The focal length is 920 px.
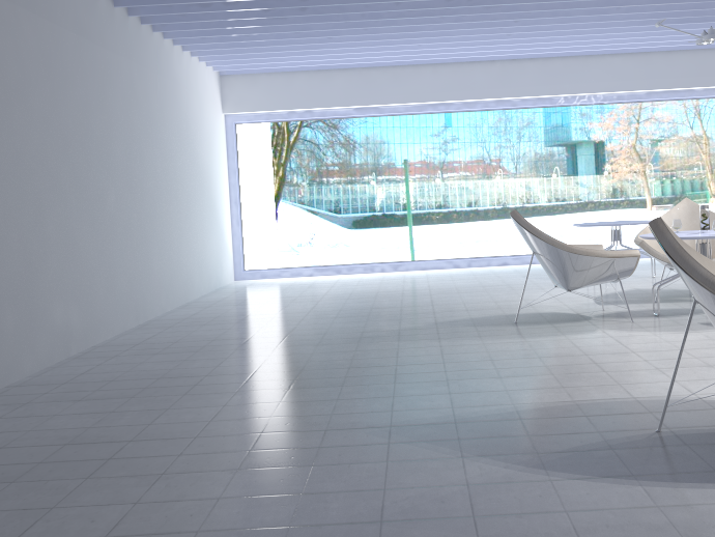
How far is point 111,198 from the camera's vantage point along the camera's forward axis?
6.81m

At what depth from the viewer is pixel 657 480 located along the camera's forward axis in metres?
2.69

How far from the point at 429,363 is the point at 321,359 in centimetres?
68

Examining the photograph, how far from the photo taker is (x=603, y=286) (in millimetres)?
8044

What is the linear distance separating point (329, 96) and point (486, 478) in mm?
8483

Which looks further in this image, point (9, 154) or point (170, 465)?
point (9, 154)

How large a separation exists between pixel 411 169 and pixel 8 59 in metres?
7.93

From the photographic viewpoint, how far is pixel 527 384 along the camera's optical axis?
4166 mm

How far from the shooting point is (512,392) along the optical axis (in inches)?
158

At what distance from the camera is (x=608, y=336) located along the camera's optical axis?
5341mm

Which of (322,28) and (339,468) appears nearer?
(339,468)

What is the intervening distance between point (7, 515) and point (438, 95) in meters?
8.65

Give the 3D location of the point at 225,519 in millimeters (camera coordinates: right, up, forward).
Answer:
(-368, -702, 2637)

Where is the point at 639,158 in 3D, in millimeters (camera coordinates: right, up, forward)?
(3897, 1520, 12424)

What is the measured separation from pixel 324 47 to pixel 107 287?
12.9 feet

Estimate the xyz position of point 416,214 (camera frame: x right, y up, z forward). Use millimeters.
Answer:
(812, 754, 12671)

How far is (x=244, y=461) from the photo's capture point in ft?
10.6

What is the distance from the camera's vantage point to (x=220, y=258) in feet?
34.3

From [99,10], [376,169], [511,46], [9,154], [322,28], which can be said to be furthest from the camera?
[376,169]

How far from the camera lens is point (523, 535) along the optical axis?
2348mm

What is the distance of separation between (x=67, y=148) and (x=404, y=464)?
3.85m

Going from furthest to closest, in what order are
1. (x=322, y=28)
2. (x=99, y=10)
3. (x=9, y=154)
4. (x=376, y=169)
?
1. (x=376, y=169)
2. (x=322, y=28)
3. (x=99, y=10)
4. (x=9, y=154)

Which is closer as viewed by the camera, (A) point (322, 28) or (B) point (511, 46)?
(A) point (322, 28)
